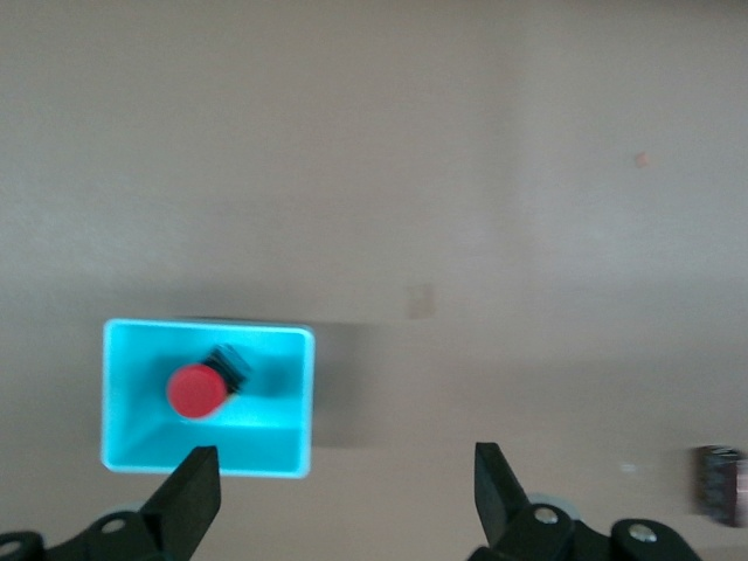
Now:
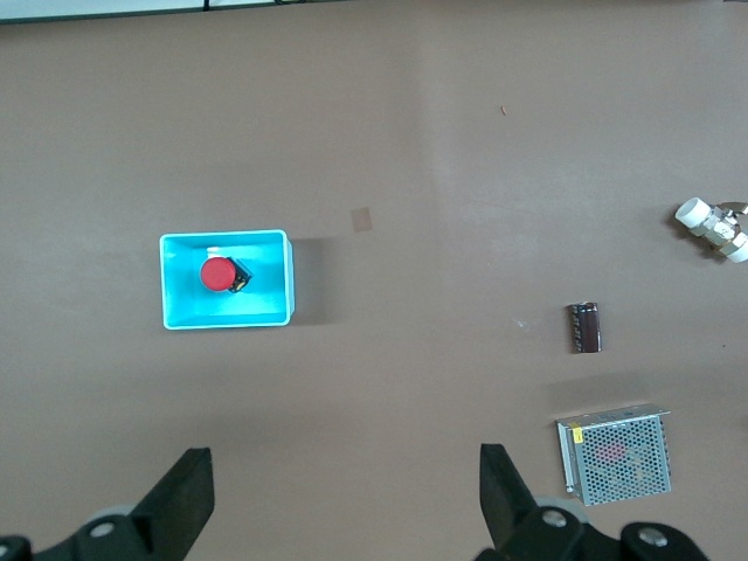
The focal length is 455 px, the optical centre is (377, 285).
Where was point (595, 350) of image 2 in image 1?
[733, 519]
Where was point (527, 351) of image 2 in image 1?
[632, 505]
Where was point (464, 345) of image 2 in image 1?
[546, 491]
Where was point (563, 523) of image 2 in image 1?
on the gripper
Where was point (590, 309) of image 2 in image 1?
[731, 460]
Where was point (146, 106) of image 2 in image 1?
[104, 97]
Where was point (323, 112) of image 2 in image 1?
[377, 135]
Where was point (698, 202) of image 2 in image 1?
out of view
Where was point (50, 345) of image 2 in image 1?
out of view
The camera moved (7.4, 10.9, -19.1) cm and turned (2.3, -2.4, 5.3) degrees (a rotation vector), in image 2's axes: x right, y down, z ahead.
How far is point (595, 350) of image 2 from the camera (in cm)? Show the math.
Match in image 1: (733, 519)
Lens distortion: small
With the camera's turn undone = (733, 519) rotated by (-2.3, 2.4, -5.3) degrees = (795, 515)
Shift in x = 795 − 595 = 200 px
Pixels from centre = 795 − 377 = 418 px
Depth = (focal length × move right − pixels from centre × move ahead) ÷ shift = (455 × 7.4 − 418 × (-19.1)) ÷ 200 = (3367 − (-7983.8)) ÷ 200 = 11350.8 ÷ 200 = 56.8 cm
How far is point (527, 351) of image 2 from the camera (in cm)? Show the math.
Match in image 1: (632, 505)
Lens distortion: small
With the camera's turn undone = (632, 505) rotated by (-2.3, 2.4, -5.3) degrees = (684, 507)
Shift in x = 684 − 527 = 157 px
Pixels from centre = 684 − 377 = 307 px
Depth = (focal length × move right − pixels from centre × move ahead) ÷ shift = (455 × 7.4 − 307 × (-19.1)) ÷ 157 = (3367 − (-5863.7)) ÷ 157 = 9230.7 ÷ 157 = 58.8 cm
